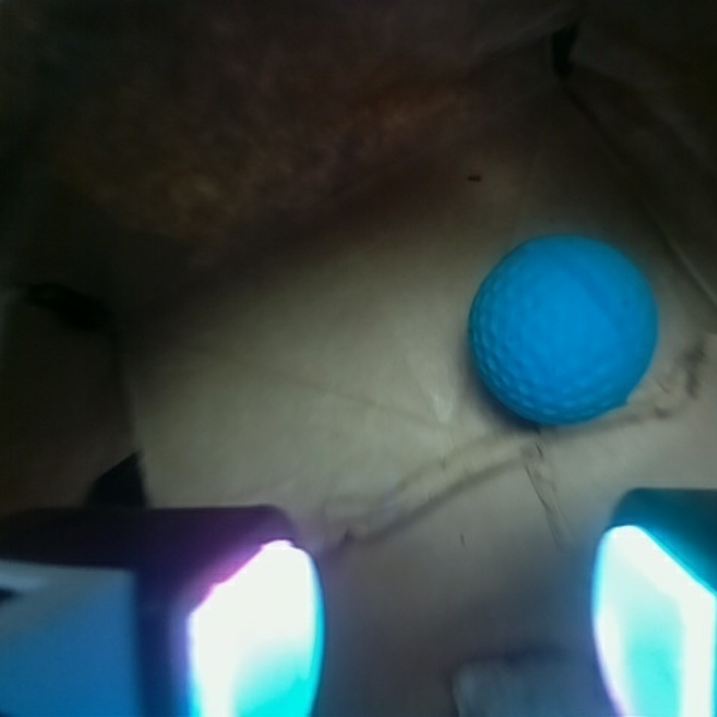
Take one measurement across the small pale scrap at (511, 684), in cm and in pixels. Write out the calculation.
True size ≈ 3.6 cm
Edge pixels: (454, 684), (601, 684)
Size in pixels = 601 - 454 = 147 px
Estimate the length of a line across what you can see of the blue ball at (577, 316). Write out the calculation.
True size ≈ 4.4 cm
Edge pixels: (496, 399), (632, 262)
Size in pixels = √((632 - 496)² + (399 - 262)²) = 193 px
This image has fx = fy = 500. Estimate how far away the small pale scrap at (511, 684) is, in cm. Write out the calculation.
Depth = focal length · true size / size in pixels = 500 · 3.6 / 147 = 12.2 cm
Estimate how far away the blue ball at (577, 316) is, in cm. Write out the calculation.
Depth = focal length · true size / size in pixels = 500 · 4.4 / 193 = 11.4 cm
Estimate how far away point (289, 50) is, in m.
0.11
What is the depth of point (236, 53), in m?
0.10
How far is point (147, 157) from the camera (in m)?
0.12
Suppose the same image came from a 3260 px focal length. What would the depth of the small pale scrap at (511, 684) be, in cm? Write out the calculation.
Depth = focal length · true size / size in pixels = 3260 · 3.6 / 147 = 79.8 cm
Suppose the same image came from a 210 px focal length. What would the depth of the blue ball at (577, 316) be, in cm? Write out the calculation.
Depth = focal length · true size / size in pixels = 210 · 4.4 / 193 = 4.8 cm
